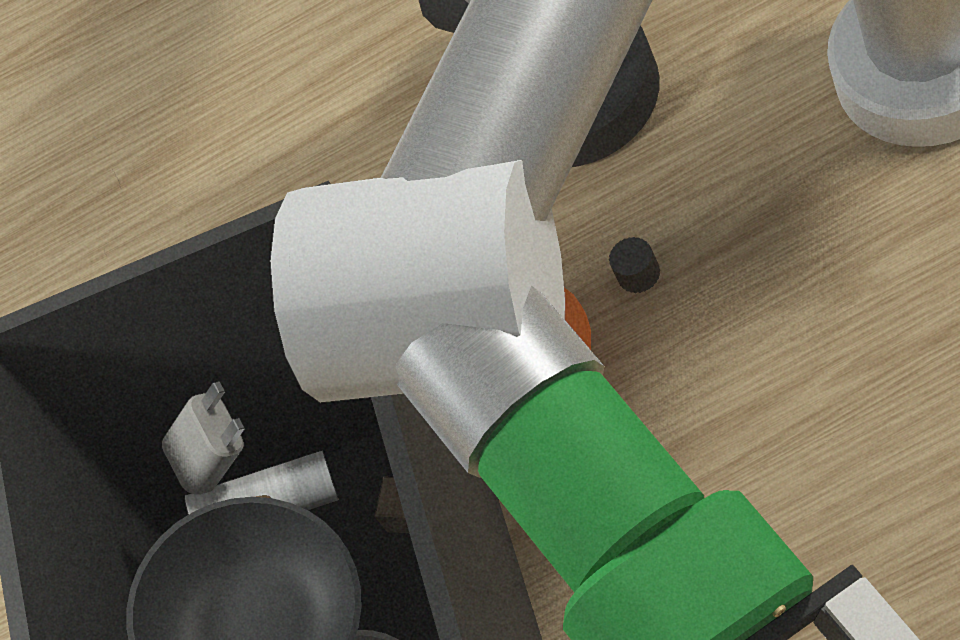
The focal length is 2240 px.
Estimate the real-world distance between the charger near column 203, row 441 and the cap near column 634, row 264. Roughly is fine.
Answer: roughly 0.28 meters
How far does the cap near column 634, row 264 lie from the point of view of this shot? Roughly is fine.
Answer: roughly 1.26 meters
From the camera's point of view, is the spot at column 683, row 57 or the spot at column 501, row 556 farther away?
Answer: the spot at column 683, row 57
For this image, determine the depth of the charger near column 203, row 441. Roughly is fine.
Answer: roughly 1.11 meters
